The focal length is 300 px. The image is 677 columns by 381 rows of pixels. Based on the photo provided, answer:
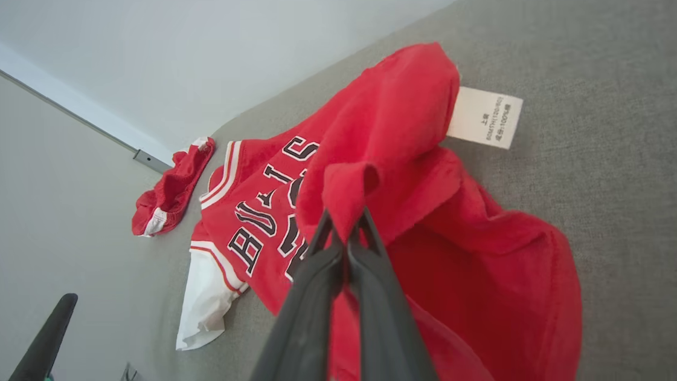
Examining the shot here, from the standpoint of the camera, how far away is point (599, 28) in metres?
0.174

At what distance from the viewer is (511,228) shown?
14.5cm

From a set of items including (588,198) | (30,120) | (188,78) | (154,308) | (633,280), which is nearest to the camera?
(633,280)

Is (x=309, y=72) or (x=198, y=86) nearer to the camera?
(x=309, y=72)

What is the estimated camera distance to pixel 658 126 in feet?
0.421

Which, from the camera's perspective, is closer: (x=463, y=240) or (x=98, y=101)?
(x=463, y=240)

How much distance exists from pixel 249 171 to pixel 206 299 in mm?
137

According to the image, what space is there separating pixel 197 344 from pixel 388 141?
0.289 meters

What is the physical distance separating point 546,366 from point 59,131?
1.375 metres

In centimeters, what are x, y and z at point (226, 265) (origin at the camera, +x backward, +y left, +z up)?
(-30.5, 11.3, -7.6)

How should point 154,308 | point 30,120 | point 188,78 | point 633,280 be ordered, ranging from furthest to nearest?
point 30,120 → point 188,78 → point 154,308 → point 633,280

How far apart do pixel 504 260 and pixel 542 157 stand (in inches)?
2.43

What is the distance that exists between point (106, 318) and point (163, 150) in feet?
2.039

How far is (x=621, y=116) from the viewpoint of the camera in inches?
5.57

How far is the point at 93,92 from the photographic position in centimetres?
96.6

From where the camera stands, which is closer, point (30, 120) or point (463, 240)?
point (463, 240)

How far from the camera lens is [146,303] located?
451 millimetres

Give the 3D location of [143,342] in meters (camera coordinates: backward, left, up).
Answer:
(-0.413, 0.271, -0.212)

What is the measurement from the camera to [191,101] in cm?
86.2

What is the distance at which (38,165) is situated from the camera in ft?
3.196

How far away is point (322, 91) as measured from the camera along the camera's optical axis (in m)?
0.384

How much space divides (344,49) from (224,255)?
18.26 inches

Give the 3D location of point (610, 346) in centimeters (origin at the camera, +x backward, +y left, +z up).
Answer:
(-10.7, -11.1, -6.4)
